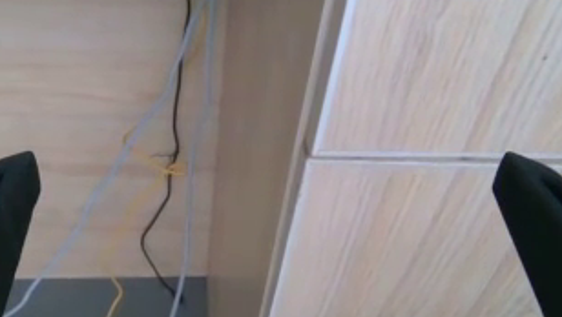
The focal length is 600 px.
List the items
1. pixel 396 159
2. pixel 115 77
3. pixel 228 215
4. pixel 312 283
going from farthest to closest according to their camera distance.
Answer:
pixel 115 77 > pixel 228 215 > pixel 312 283 > pixel 396 159

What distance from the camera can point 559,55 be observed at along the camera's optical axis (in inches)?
12.38

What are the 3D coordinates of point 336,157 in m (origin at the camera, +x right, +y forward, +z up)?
(0.030, 0.352, -0.001)

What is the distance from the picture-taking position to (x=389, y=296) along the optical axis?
1.582ft

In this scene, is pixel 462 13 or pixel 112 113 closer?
pixel 462 13

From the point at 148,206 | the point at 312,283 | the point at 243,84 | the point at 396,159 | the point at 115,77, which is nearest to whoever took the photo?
the point at 396,159

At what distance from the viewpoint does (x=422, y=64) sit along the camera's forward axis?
307mm

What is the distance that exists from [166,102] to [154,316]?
45.8cm

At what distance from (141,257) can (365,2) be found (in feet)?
3.148

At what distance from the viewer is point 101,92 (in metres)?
0.870

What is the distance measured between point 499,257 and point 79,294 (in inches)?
35.18

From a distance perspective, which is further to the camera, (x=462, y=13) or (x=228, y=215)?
(x=228, y=215)

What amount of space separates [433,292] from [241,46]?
0.983ft

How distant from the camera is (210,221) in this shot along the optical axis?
40.64 inches

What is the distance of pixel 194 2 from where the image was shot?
775mm

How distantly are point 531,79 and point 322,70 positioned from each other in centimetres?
10.8

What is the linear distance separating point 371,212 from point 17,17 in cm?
59.8

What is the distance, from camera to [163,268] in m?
1.170

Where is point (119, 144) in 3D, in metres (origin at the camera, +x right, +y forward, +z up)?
(-0.260, 0.943, 0.019)

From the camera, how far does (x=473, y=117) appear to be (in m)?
0.341

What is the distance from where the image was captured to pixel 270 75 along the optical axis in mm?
436

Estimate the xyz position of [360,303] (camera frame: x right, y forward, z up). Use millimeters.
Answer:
(61, 483, -118)

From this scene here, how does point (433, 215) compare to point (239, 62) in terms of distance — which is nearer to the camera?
point (433, 215)
